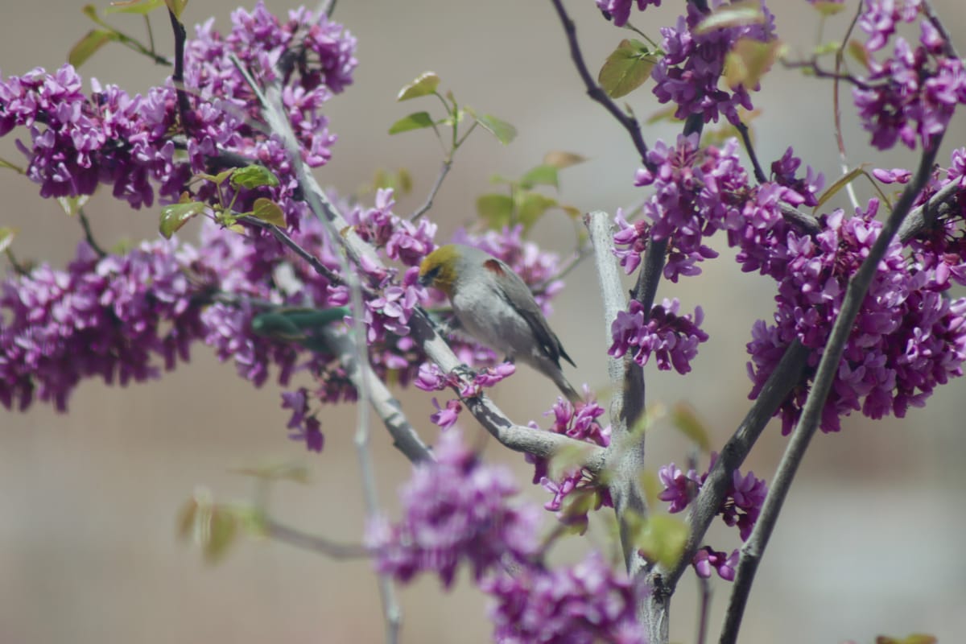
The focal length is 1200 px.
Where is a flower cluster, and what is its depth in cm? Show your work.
Location: (454, 519)
Edges: (371, 546), (533, 508)
Span in the image = √((533 − 371)² + (546 − 508)²) = 166 px
Actual span ≈ 7.4 cm
Depth = focal length × actual span / span in the image = 1200 × 7.4 / 166 = 53.5 cm
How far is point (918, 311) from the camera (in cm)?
69.2
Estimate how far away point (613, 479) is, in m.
0.71
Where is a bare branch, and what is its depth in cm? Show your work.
Location: (313, 542)
Edges: (265, 528), (370, 555)
Span in the image = √((370 − 265)² + (555 − 528)²) = 108 px
Actual span ≈ 5.1 cm
Depth = focal length × actual span / span in the image = 1200 × 5.1 / 108 = 56.7 cm
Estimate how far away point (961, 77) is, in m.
0.61
